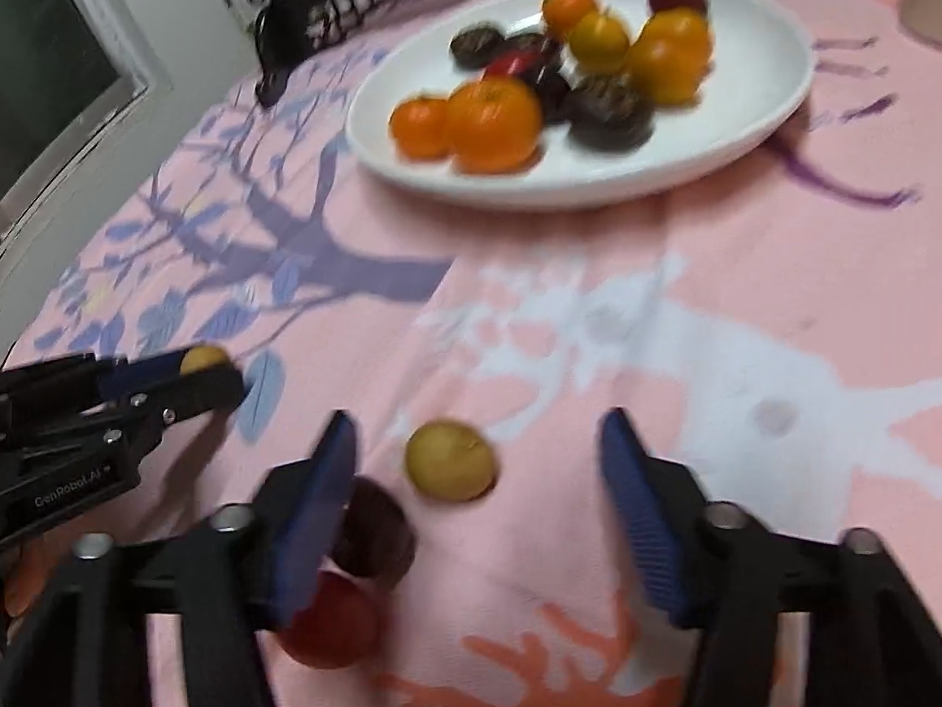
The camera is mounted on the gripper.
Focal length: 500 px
gripper opening for the smaller yellow fruit located at column 451, row 461: 1 inch
the dark plum located at column 377, row 540 to the red fruit located at column 333, row 628 straight line: 1 inch
farther from lens, the red fruit located at column 333, row 628 or the smaller yellow fruit located at column 451, row 461: the smaller yellow fruit
